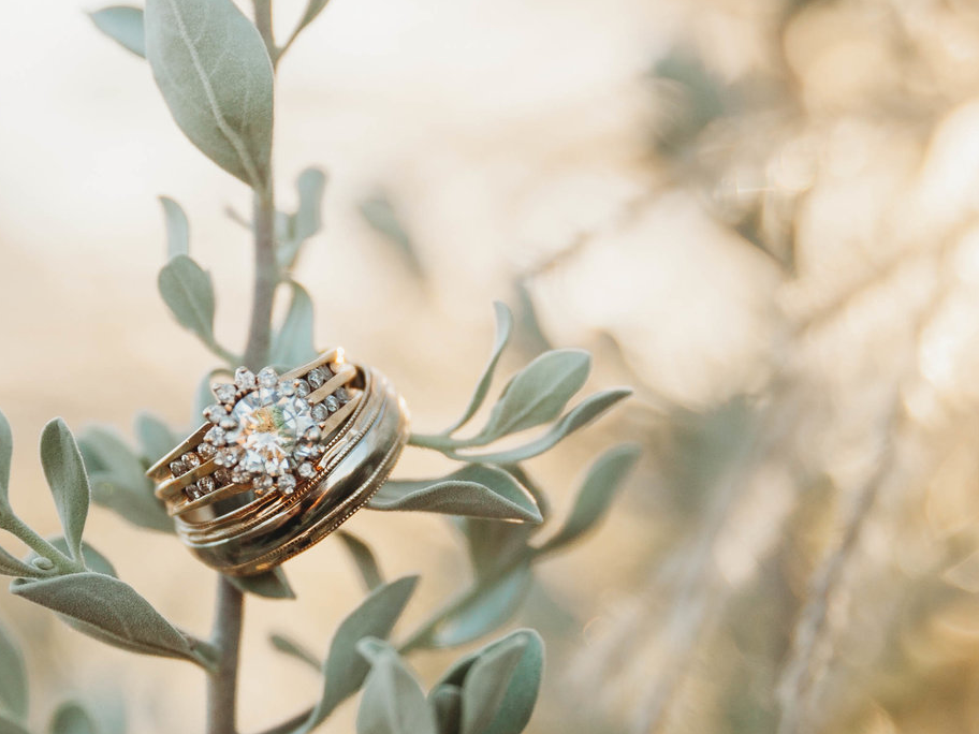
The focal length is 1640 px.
What's the distance from my viewpoint to the sage green leaf at [210, 68]?
Answer:
around 129 millimetres
Estimate the distance from the camera to the diamond cluster ring at [280, 461].
Answer:
around 135 millimetres
distance camera the surface at [273, 448]
Answer:
around 137 millimetres
Next, the distance between the diamond cluster ring at [280, 461] and the sage green leaf at [210, 68].
Answer:
around 32 millimetres
